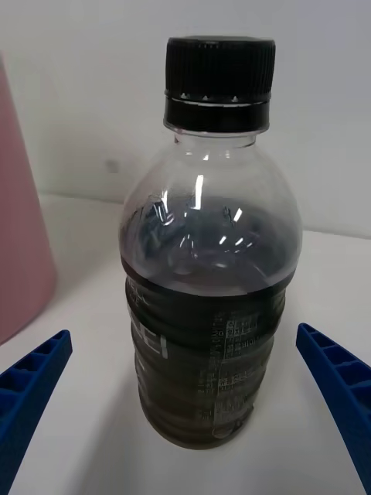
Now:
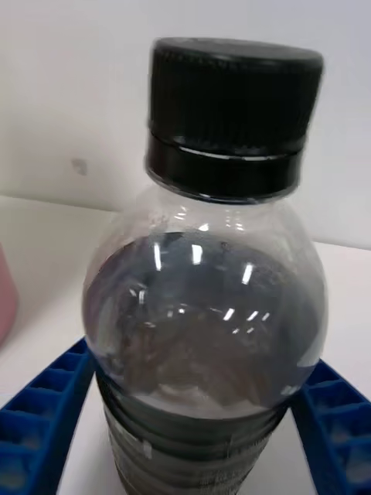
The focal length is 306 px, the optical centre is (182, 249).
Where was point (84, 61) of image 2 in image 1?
[117, 74]
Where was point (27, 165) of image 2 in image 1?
[67, 166]
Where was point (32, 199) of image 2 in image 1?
[71, 197]
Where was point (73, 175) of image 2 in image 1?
[107, 174]
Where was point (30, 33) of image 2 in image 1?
[73, 53]
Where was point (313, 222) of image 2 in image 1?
[329, 215]
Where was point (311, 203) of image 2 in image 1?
[326, 196]
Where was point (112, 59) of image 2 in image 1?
[141, 71]
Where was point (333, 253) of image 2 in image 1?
[349, 244]
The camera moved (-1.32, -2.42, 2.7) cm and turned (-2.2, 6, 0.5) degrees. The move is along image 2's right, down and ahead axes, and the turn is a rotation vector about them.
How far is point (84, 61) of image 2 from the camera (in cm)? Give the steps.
Same point in image 1: (117, 74)
Lens distortion: too large to triangulate
Depth ≈ 26.8 cm
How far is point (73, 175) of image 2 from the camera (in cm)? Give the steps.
Same point in image 1: (107, 174)
Lens distortion: small
Corrected for the turn = (107, 174) rotated by (2.2, -6, -0.5) degrees = (70, 160)
Parallax in y = 160 - 175 = -15 px
Pixels from centre = 160 - 249 = -89 px
Depth = (focal length * move down - pixels from centre * move ahead) / parallax = (306 * (-2.42) - (-89) * 2.7) / (-15) = (-740.52 - (-240.3)) / (-15) = -500.22 / (-15) = 33.3 cm
